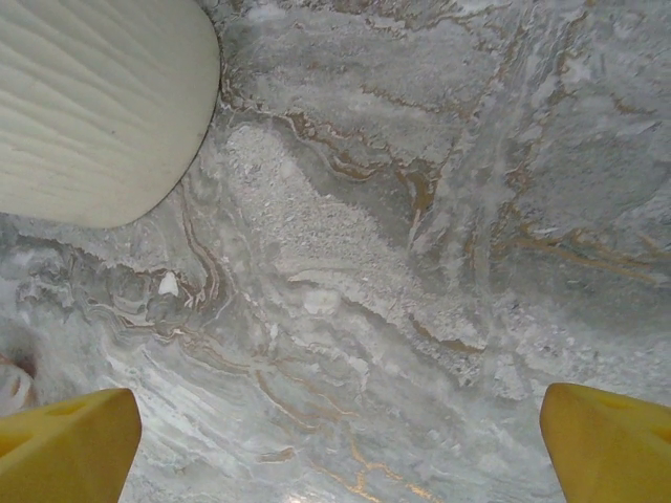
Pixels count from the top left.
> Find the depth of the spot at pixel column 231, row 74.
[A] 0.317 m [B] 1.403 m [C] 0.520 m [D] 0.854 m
A
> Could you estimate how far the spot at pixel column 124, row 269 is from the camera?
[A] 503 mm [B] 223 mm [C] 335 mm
C
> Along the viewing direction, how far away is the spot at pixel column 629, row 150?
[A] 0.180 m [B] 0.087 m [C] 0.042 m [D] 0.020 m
A
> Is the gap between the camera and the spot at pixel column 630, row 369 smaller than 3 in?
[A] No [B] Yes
A
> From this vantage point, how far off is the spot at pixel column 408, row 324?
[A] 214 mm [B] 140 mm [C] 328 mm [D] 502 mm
A
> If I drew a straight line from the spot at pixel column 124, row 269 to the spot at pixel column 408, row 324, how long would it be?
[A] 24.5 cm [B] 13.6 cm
A
